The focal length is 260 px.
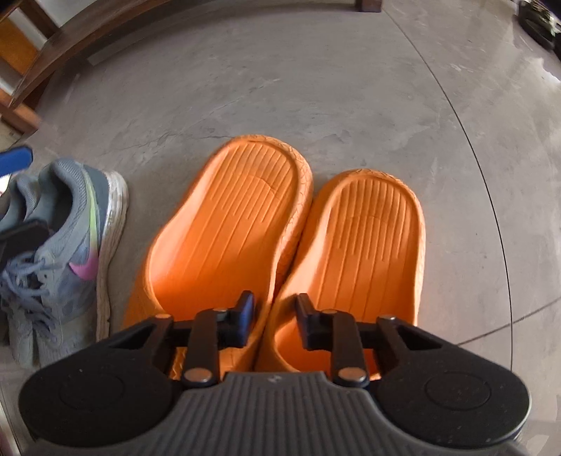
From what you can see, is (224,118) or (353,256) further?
(224,118)

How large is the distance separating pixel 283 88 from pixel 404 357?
27.5 cm

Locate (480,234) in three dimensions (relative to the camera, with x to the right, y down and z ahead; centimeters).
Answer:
(18.7, -0.9, 19.8)

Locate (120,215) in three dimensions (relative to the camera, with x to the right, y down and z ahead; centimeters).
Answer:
(-14.8, -2.7, 21.1)

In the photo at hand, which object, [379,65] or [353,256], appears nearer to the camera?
[353,256]

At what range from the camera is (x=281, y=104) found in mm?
247

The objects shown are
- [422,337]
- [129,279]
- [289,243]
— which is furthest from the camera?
[129,279]

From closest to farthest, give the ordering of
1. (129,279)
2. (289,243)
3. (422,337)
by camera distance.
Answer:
1. (422,337)
2. (289,243)
3. (129,279)

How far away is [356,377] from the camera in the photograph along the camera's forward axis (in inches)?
2.26

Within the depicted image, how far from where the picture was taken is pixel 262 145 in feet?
0.578

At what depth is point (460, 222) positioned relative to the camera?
0.203 m

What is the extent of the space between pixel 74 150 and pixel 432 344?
0.443 m

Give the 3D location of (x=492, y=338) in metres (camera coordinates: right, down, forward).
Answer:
(0.192, 0.086, 0.174)

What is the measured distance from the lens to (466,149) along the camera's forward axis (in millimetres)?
215

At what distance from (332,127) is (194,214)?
0.158 meters

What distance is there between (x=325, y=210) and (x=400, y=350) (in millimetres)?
105

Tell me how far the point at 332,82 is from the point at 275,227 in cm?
19.9

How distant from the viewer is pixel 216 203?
16.5 centimetres

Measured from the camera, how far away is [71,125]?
295 mm

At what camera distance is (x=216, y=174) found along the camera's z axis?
0.563 ft

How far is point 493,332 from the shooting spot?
0.572ft

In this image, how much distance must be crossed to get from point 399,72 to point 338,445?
33.9cm

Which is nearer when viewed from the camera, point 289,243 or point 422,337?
point 422,337
